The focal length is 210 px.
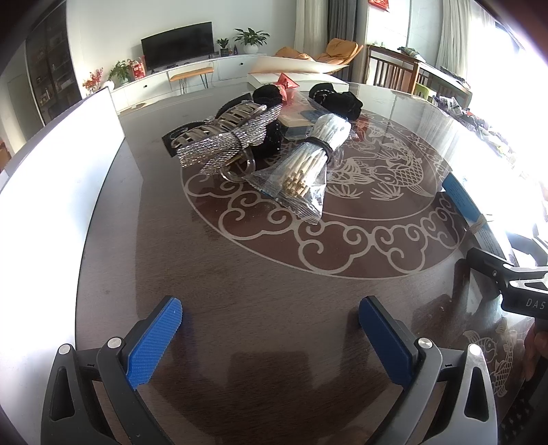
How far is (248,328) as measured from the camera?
105mm

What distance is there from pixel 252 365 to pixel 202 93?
47.7 cm

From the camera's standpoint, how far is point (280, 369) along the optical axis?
0.09 meters

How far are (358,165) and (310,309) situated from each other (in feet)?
0.50

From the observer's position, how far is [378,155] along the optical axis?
204mm

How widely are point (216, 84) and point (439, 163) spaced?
8.562ft

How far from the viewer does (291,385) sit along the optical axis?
0.09 m

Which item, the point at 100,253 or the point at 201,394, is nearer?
the point at 201,394

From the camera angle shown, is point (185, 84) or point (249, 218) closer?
point (249, 218)

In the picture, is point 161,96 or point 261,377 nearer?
point 261,377

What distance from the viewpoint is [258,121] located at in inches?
5.31

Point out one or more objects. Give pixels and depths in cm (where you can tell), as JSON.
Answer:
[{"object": "sparkly silver hair clip", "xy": [223, 140], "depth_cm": 12.8}, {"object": "white board", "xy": [58, 164]}]

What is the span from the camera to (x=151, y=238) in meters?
0.14

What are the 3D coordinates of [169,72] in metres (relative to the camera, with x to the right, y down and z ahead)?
(-1.143, -1.904, 1.664)

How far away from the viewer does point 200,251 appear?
13.2 centimetres

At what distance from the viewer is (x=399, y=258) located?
0.418ft

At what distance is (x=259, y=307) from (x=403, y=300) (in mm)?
90

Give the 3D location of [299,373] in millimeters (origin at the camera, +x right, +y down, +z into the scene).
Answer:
(15, 68, 90)
